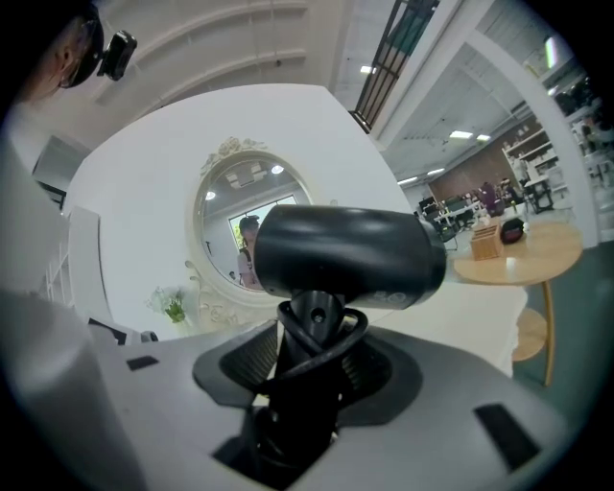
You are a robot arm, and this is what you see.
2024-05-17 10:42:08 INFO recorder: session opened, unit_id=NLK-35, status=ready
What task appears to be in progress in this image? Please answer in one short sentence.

The specific task is not clear, although the camera is facing a white vanity with a mirror.

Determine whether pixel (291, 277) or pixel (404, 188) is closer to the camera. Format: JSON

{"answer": "pixel (291, 277)"}

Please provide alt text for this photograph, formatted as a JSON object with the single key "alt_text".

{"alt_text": "Fisheye view of a black cylindrical device on a grey mount, with an ornate oval mirror, white flowers and a round wooden table in a bright indoor space."}

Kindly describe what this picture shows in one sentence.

A wide-angle view shows a black cylindrical device mounted on a grey surface in front of a white vanity with an ornate mirror, with a wooden table and a large workspace to the right.

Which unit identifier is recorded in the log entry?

The identifier is NLK-35.

